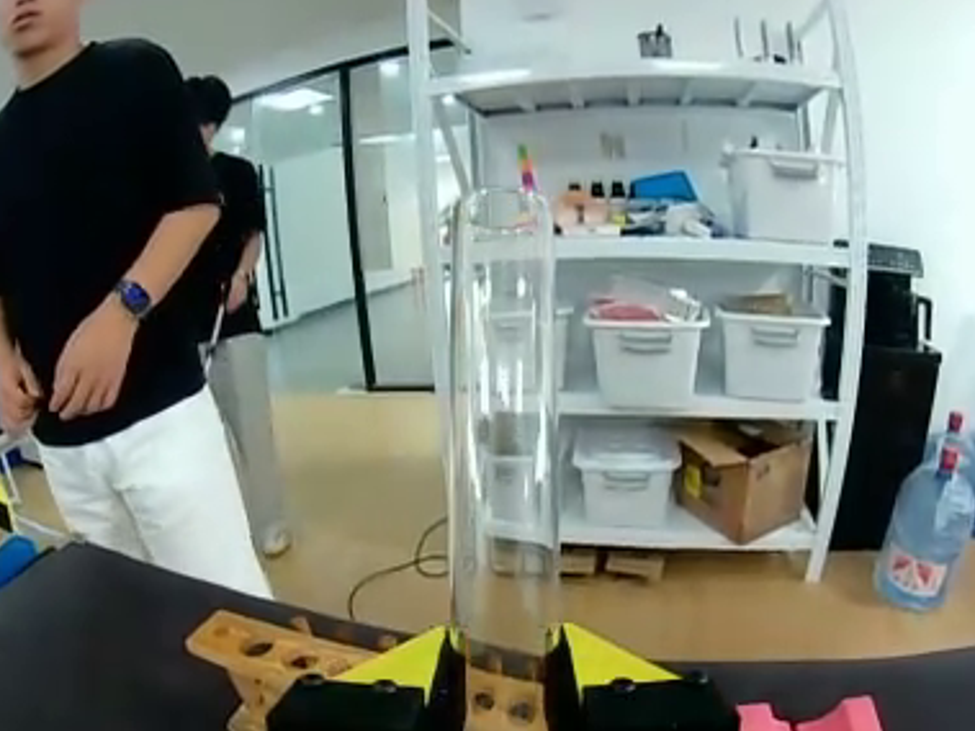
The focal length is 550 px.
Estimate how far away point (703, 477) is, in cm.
153.0
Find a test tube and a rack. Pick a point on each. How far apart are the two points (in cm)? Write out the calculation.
Test tube: pixel (505, 400), depth ≈ 11.0 cm
Rack: pixel (497, 91), depth ≈ 133.8 cm
Gap across the image ≈ 97.9 cm
Depth gap = 133.8 - 11.0 = 122.8 cm
Straight-line distance = sqrt(gap across the image^2 + depth gap^2) = sqrt(97.9^2 + 122.8^2) = 157.0 cm
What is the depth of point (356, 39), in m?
2.617
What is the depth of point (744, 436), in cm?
151.3
